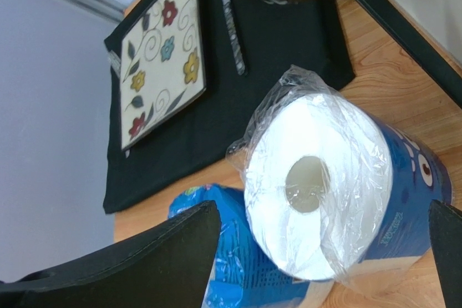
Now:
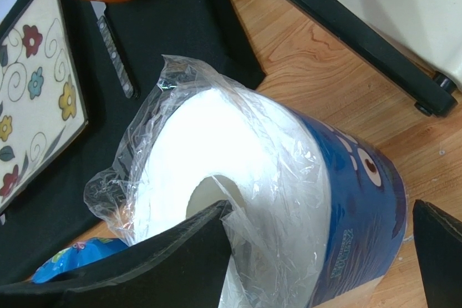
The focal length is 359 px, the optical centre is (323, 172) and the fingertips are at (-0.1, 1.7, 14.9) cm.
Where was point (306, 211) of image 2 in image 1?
[372, 193]
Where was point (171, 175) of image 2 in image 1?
[280, 149]
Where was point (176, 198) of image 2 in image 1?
[281, 166]
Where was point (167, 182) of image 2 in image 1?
[276, 154]
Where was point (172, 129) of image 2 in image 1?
[285, 117]
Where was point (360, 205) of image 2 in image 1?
[412, 197]
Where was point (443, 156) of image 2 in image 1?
out of view
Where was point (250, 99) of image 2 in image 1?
[346, 107]
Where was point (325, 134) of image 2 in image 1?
[396, 141]
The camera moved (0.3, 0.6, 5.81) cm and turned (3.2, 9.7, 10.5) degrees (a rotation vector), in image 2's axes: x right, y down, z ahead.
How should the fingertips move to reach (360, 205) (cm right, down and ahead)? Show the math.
Match in image 1: (412, 197)
Lens distortion: small
Without the rotation = (412, 197) rotated by (-3.2, -9.7, -10.5) degrees = (355, 205)
Parallax in x = 355 - 360 = -5 px, too small to triangulate
Depth by eye ≈ 14.4 cm
Right of the camera = (x - centre x) · depth / focal length = (360 - 323) · 14.4 / 359 = 1.5 cm
Down from the camera = (y - centre y) · depth / focal length = (205 - 172) · 14.4 / 359 = 1.3 cm
From the fingertips = (right, down, depth) - fingertips = (1.5, 1.3, 14.4) - (-0.1, 1.7, 14.9) = (1.6, -0.4, -0.5) cm
If I closed now, would that point be between the fingertips? yes
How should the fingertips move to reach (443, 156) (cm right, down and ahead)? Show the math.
Match in image 1: out of view, so can't triangulate
Depth by eye ≈ 20.7 cm
Right of the camera = (x - centre x) · depth / focal length = (443 - 323) · 20.7 / 359 = 6.9 cm
Down from the camera = (y - centre y) · depth / focal length = (156 - 172) · 20.7 / 359 = -0.9 cm
From the fingertips = (right, down, depth) - fingertips = (6.9, -0.9, 20.7) - (-0.1, 1.7, 14.9) = (7.0, -2.6, 5.8) cm
If I closed now, would that point be between the fingertips? no
